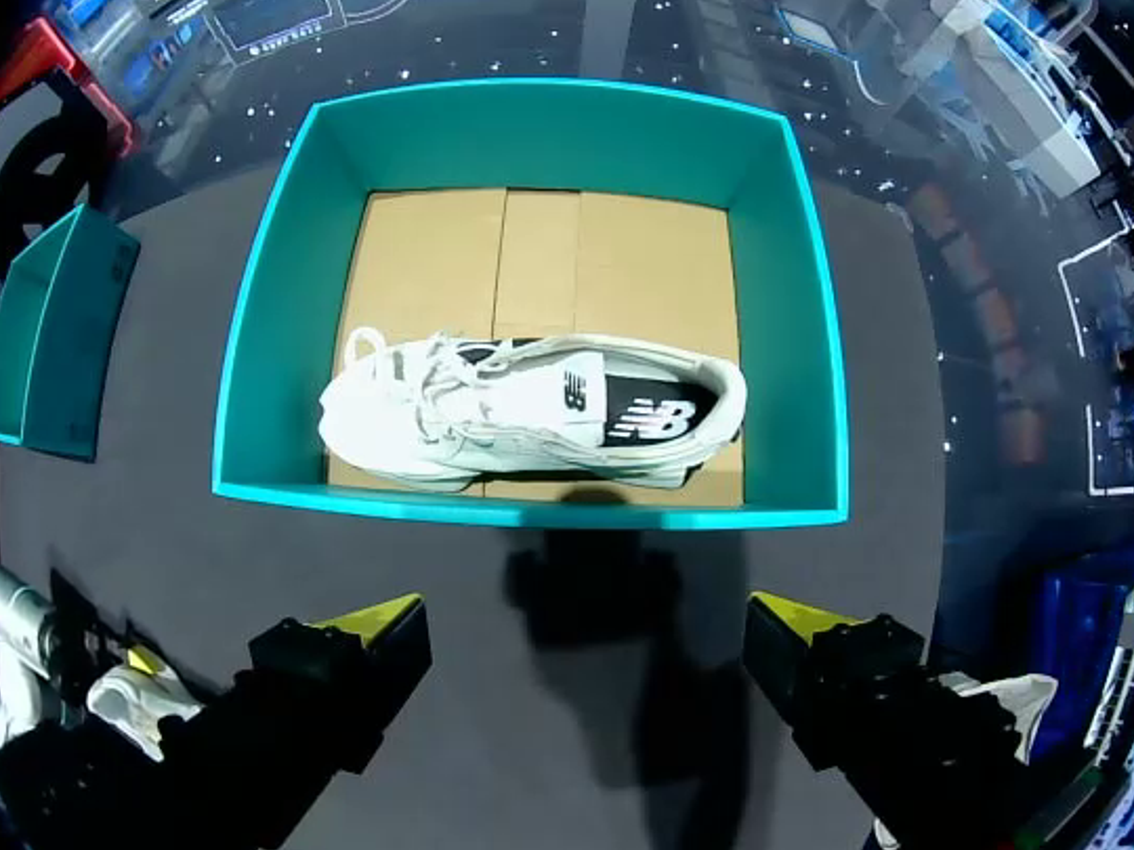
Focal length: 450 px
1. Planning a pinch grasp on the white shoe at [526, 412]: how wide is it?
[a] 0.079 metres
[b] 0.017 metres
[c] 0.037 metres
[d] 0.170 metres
[a] 0.079 metres
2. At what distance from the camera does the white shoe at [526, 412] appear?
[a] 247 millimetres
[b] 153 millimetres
[a] 247 millimetres
